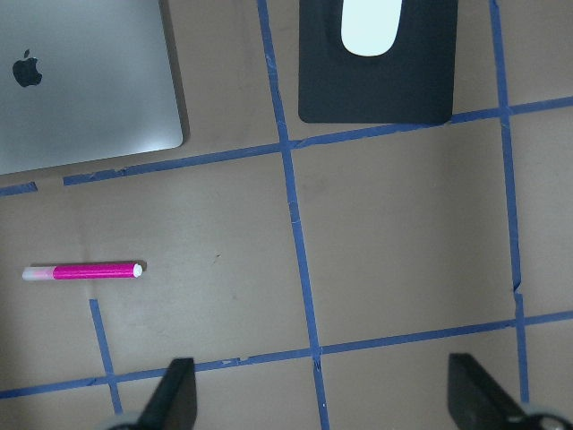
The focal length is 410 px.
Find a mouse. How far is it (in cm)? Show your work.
Location: (369, 26)
Edge pixels: (341, 28), (397, 28)
Size in the image = 397 - 341 = 56 px
True size ≈ 5.8 cm
Distance from the camera = focal length × true size / size in the image = 410 × 5.8 / 56 = 42.5 cm
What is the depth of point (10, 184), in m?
0.463
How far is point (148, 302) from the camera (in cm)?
48.1
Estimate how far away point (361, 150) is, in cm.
45.4
